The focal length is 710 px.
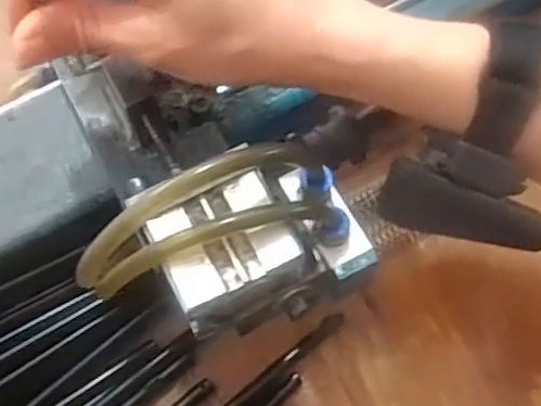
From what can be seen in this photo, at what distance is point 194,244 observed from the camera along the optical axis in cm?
27.3

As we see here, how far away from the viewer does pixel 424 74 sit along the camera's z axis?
280mm

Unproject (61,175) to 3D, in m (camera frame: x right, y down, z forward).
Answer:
(-0.110, -0.014, 0.372)

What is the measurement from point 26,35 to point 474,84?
0.174 metres

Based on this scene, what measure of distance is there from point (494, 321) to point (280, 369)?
0.134m

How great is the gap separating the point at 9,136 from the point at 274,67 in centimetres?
16.8

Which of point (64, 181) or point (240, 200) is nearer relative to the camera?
point (240, 200)

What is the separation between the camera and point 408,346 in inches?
16.43

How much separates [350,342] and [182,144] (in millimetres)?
156

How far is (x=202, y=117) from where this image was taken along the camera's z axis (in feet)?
1.222

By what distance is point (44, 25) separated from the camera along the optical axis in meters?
0.272

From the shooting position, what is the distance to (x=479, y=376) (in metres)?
0.415

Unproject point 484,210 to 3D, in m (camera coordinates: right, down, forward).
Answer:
(0.088, 0.003, 0.288)

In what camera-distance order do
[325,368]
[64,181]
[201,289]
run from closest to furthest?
[201,289], [64,181], [325,368]

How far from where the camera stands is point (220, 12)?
0.270m

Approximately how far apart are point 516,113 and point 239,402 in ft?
0.748

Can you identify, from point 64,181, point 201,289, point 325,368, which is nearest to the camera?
point 201,289

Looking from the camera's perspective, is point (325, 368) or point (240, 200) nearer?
point (240, 200)

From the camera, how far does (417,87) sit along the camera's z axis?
282 mm

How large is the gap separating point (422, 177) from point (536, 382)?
0.636 feet

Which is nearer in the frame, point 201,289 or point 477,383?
point 201,289

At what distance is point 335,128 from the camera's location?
339mm

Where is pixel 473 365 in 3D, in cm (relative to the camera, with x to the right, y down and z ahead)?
(12.0, 9.6, 41.7)
